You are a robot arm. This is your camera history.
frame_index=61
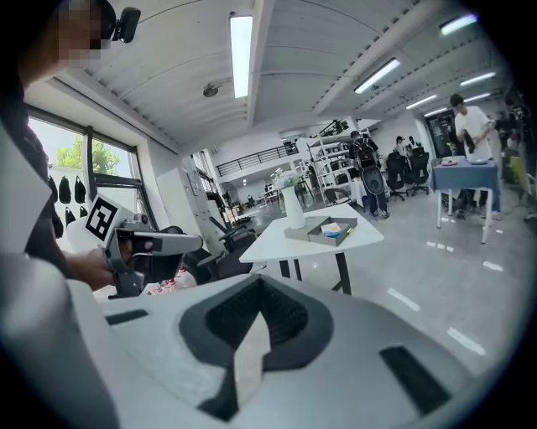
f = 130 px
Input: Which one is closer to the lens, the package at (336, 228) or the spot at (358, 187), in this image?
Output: the package at (336, 228)
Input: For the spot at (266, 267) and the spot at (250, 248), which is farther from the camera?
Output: the spot at (266, 267)
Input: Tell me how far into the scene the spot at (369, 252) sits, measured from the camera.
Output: 1.24 m
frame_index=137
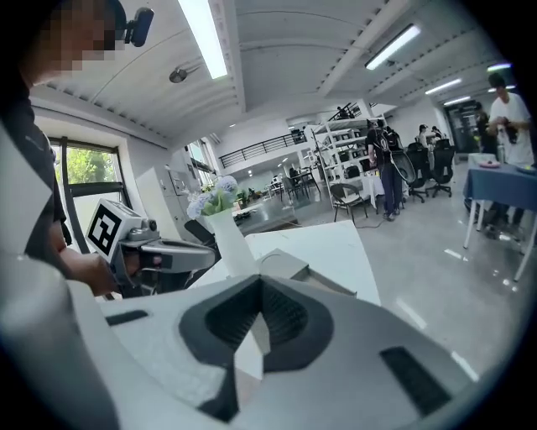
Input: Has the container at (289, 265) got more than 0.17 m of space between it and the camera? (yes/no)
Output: yes
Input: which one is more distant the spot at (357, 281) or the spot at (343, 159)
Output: the spot at (343, 159)
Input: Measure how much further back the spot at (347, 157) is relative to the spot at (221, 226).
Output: 2.05 m
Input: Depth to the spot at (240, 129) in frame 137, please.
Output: 4.03 m
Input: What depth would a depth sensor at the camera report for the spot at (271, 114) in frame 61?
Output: 2.71 m
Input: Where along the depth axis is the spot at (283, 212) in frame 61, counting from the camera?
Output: 3.72 m
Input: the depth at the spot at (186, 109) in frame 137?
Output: 1.68 m
